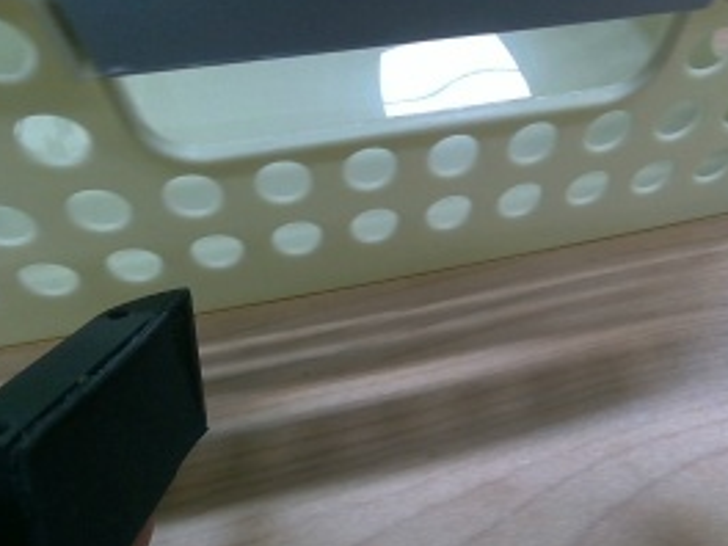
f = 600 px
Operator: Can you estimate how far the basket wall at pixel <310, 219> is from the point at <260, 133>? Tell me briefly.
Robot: roughly 6.6 centimetres
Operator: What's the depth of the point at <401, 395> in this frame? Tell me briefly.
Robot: I'd estimate 12.0 centimetres.
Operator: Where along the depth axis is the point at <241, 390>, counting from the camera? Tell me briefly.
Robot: Roughly 12.4 centimetres from the viewpoint.
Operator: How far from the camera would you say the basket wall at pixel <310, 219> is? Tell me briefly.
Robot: The camera is 11.2 centimetres from the basket wall at pixel <310, 219>.
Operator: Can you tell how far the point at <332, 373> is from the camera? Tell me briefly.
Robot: Roughly 12.4 centimetres.
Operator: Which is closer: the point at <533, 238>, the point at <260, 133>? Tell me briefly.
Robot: The point at <533, 238> is nearer the lens.
